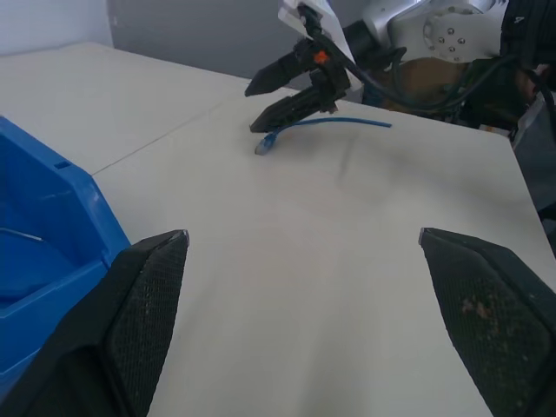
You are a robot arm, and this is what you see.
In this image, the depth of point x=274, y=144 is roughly four hundred eleven millimetres.
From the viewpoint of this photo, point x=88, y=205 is one hundred fifty-eight millimetres away.
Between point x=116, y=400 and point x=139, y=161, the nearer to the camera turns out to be point x=116, y=400.
